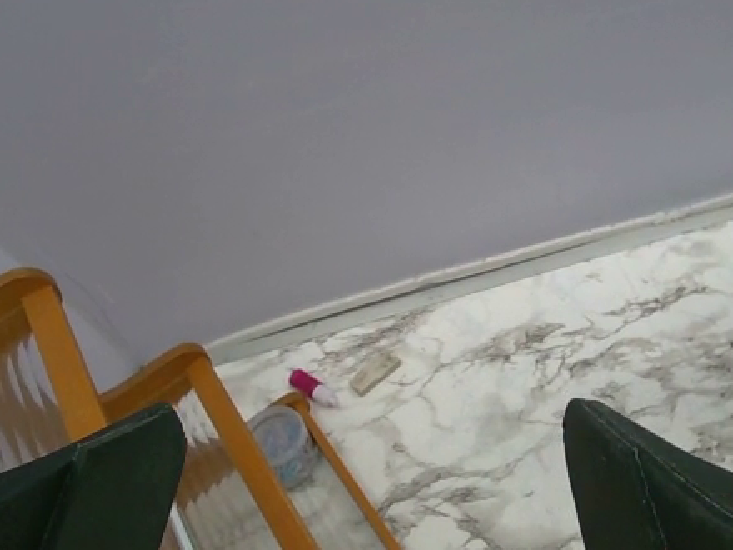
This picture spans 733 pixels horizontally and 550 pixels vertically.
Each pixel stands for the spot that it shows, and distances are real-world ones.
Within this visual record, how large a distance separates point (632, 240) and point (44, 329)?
0.559 metres

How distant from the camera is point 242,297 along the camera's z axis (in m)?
0.725

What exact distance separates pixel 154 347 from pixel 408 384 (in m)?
0.313

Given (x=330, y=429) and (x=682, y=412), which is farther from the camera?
(x=330, y=429)

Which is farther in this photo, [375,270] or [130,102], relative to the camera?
[375,270]

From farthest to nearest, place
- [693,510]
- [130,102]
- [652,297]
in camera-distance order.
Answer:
1. [652,297]
2. [130,102]
3. [693,510]

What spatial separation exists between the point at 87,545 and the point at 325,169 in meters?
0.527

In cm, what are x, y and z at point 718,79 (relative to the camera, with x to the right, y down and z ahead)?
(31.9, -17.7, 58.6)

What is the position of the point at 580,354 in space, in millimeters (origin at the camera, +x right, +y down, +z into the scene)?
(207, 76, 615)

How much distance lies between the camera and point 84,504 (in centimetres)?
10.2

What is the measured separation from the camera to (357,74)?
0.545m

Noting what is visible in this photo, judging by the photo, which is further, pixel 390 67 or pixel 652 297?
pixel 652 297

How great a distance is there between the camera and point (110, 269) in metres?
0.669

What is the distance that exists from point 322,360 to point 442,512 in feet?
0.712

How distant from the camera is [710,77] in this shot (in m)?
0.585

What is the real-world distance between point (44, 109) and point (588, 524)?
1.747ft

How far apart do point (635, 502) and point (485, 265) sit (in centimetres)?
62.2

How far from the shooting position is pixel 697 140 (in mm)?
636

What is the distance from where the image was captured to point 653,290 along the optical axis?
637 millimetres

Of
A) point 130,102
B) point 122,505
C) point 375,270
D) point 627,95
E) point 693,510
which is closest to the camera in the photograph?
point 693,510

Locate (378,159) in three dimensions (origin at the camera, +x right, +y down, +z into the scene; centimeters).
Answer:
(1.2, -10.5, 61.1)

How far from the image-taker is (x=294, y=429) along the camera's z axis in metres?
0.598

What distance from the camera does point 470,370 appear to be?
64.0cm
